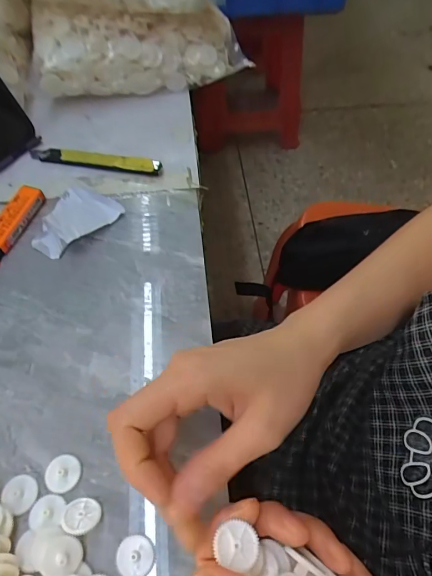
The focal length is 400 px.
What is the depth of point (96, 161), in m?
0.39
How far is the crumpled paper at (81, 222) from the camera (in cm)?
35.0
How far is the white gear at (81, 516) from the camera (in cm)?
23.5
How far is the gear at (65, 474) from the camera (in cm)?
25.0
